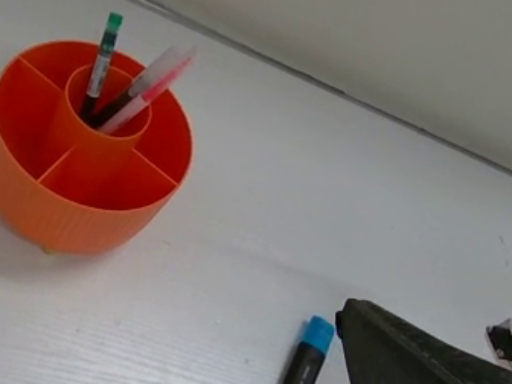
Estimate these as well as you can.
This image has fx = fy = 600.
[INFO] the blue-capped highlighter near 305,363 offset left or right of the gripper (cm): right 10.9
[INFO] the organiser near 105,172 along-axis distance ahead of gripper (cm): 23.3
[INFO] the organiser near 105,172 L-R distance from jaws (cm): left 5.1
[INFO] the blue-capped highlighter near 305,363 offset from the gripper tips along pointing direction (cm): 16.2
